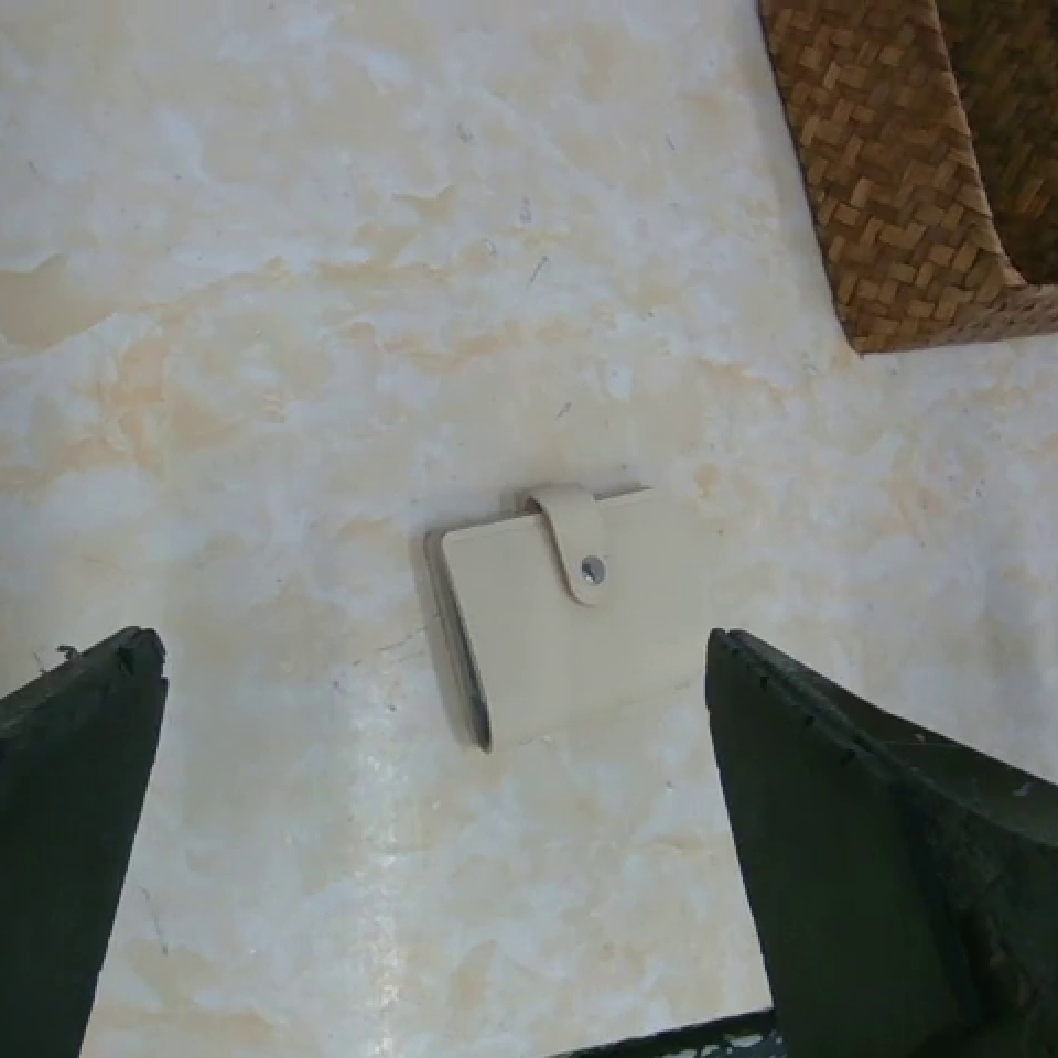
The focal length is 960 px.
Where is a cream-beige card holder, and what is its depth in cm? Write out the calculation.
Position in the image: (569, 578)
Edge pixels: (541, 491), (613, 708)
Size in pixels = √((613 - 541)² + (708 - 491)²) = 229 px
True size ≈ 8.1 cm
Depth = focal length · true size / size in pixels = 960 · 8.1 / 229 = 34.0 cm
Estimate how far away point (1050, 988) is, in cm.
6.6
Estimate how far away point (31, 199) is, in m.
0.292
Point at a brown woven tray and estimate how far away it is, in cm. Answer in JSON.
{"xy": [1043, 192], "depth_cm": 45.7}
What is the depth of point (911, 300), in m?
0.415
